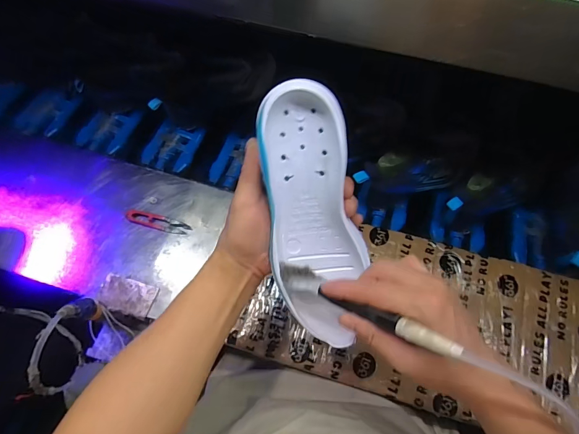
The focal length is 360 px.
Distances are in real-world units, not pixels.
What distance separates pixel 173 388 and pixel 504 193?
54.6cm

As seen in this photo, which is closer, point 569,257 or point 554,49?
point 554,49

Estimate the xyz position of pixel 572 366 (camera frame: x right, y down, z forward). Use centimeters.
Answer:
(39.4, 20.9, 47.5)

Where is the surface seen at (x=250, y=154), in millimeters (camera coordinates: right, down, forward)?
(-36, -58, 335)

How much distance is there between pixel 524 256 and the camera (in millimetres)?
584

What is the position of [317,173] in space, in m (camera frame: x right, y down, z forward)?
(0.027, -0.041, 0.334)

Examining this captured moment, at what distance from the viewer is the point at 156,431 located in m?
0.317

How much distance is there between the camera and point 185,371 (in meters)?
0.333

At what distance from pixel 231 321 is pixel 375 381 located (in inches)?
9.81

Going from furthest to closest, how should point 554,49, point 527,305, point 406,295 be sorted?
point 527,305 → point 554,49 → point 406,295

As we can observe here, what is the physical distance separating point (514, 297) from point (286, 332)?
0.342 metres

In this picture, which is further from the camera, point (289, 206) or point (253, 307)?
point (253, 307)

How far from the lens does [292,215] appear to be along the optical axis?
347 mm

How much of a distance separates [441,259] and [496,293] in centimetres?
9.1

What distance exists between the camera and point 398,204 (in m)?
0.632

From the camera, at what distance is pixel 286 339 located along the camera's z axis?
1.683 feet

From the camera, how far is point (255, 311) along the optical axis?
1.732 feet

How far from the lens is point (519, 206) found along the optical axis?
0.630 metres

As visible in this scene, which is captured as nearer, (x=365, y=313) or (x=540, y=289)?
(x=365, y=313)

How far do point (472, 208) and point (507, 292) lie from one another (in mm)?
139

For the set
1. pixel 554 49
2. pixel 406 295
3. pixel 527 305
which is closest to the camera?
pixel 406 295

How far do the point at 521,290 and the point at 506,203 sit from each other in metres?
0.158

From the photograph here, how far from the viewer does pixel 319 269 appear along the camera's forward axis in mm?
361
